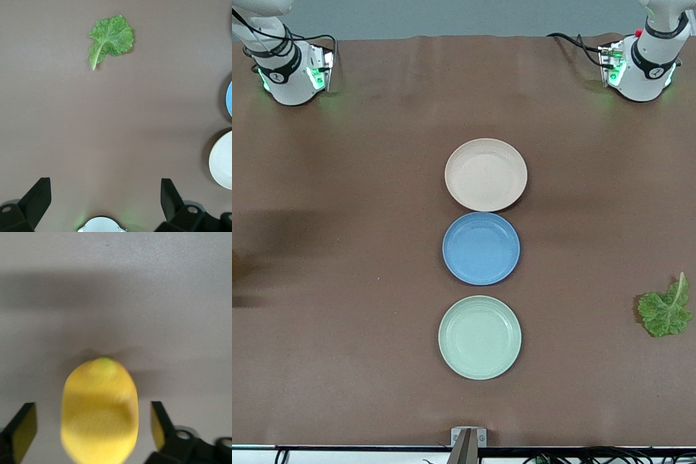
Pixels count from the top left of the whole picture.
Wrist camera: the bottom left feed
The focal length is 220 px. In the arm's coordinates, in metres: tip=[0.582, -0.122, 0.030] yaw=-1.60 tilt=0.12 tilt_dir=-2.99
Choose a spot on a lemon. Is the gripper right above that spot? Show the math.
Lemon: pixel (99, 409)
Where the gripper would land: (93, 408)
Offset right in the image ≈ 0.005 m
Offset up in the image ≈ 0.003 m
Image right, in the arm's axes = (cos(yaw), sin(yaw)) = (cos(-1.60), sin(-1.60)) = (-0.029, -1.000)
Image up, in the arm's axes = (-sin(yaw), cos(yaw)) = (1.000, -0.029)
Move = offset right × image right + offset up × image up = 0.005 × (-0.029, -1.000) + 0.003 × (1.000, -0.029) = (0.003, -0.005) m
New position = tip + move = (0.582, -0.122) + (0.003, -0.005) = (0.585, -0.127) m
Length of the move = √(0.003² + (-0.005)²) = 0.006 m
Lined up (within 0.02 m)? 0.006 < 0.02, so yes
